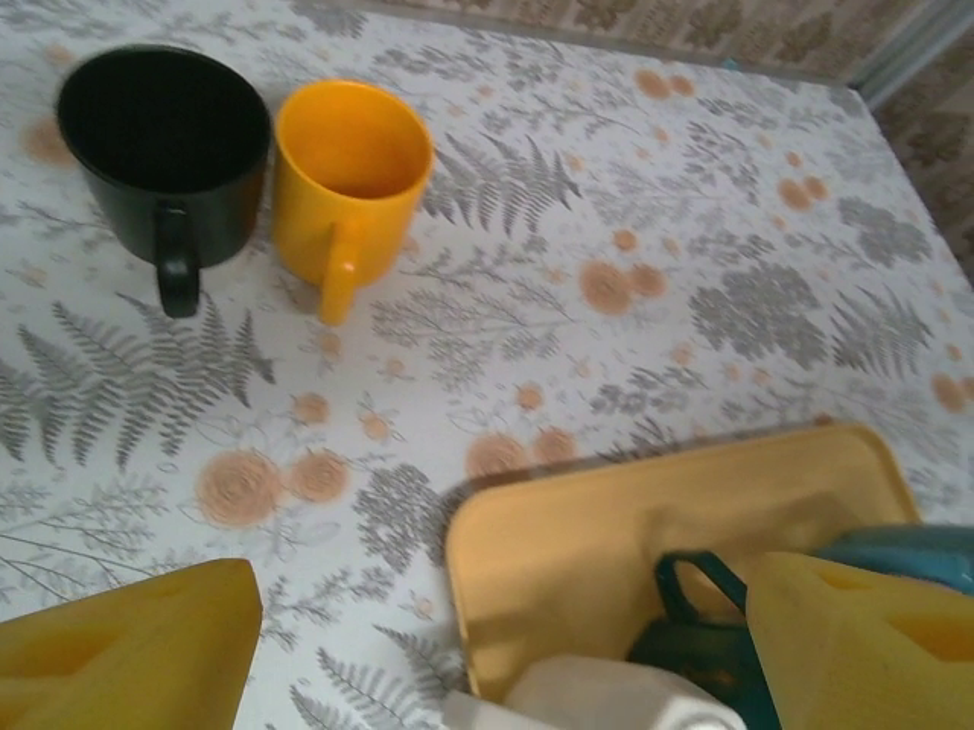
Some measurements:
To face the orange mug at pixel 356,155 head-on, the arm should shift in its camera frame up.
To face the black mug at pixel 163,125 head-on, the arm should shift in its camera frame up.
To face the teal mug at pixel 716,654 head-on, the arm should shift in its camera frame down.
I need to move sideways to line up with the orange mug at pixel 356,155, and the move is 3.2 in left.
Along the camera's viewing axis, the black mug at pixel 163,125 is 11.8 in out.
